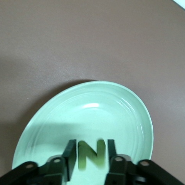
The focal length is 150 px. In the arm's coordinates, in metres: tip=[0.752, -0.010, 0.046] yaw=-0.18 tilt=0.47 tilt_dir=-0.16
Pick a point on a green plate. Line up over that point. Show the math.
Green plate: at (93, 104)
Spot straight below the gripper: (91, 147)
Offset right in the picture ≈ 0.019 m
Offset up in the picture ≈ 0.040 m
Picture right, in the arm's axes = (cos(yaw), sin(yaw)) = (cos(-0.18), sin(-0.18)) = (0.984, -0.179)
Picture up, in the arm's axes = (-sin(yaw), cos(yaw)) = (0.179, 0.984)
Move = offset right * picture right + offset up * picture up = 0.019 * (0.984, -0.179) + 0.040 * (0.179, 0.984) = (0.026, 0.036) m
Target = tip + move = (0.752, -0.010) + (0.026, 0.036) = (0.778, 0.026) m
Distance to move = sqrt(0.026^2 + 0.036^2) = 0.044 m
Already lined up (within 0.02 m)? 0.044 >= 0.02, so no
